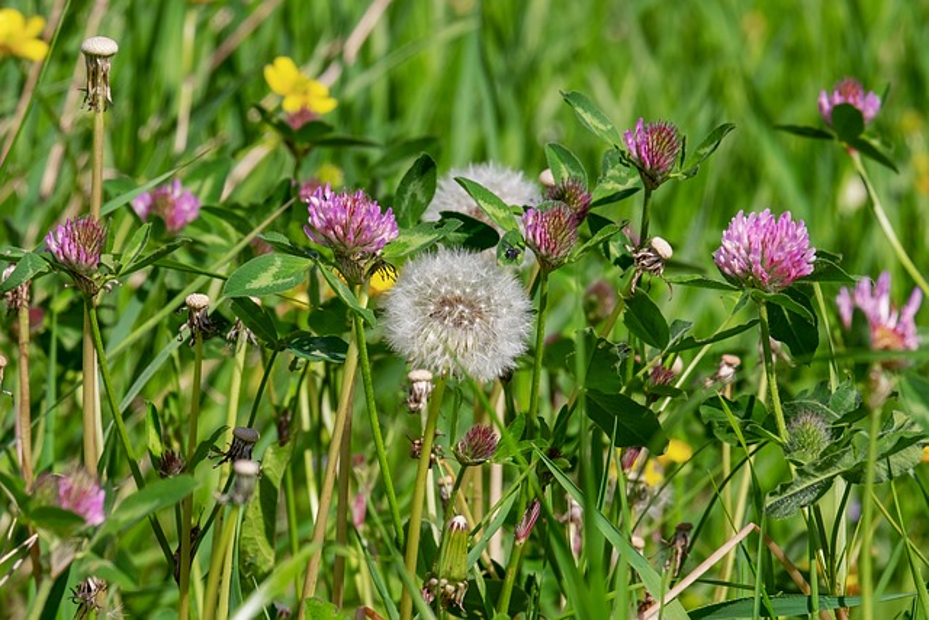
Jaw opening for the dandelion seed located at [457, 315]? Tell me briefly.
0.038 m or so.
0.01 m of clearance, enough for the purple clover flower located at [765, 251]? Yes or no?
no
